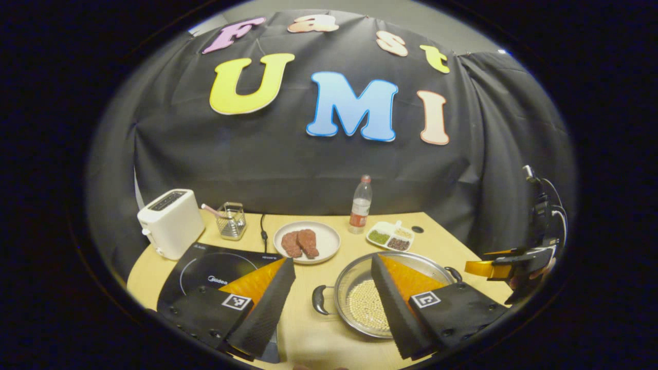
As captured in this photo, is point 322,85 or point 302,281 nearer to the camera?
point 302,281

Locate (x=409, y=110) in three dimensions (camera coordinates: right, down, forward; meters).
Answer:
(0.349, -0.379, 0.576)

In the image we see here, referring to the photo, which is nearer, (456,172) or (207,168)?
(207,168)

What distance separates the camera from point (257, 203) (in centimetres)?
65.7

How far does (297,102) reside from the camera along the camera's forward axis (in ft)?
1.722

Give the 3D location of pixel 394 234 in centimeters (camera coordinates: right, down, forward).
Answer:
(23.8, 19.5, 53.9)

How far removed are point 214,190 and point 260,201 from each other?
22.5 cm

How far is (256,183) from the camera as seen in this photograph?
621 millimetres

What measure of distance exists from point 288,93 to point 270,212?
1.853ft

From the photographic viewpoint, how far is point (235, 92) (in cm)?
45.8

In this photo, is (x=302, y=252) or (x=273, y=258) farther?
(x=302, y=252)

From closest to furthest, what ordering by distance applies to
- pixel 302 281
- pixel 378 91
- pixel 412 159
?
pixel 302 281 < pixel 378 91 < pixel 412 159

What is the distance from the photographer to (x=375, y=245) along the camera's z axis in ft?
1.704

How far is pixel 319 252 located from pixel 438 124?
81.2 cm

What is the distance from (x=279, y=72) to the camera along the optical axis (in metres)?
0.464

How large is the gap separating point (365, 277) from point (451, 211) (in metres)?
0.774

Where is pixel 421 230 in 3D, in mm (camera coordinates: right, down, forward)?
(381, 205, 578)

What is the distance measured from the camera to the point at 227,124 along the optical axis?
50.2 cm

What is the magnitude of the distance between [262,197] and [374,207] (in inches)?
19.36

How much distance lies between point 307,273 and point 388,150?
585 mm

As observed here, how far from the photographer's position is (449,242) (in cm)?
48.5

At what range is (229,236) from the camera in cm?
46.6

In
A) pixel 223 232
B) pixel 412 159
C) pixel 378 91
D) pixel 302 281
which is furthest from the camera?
pixel 412 159
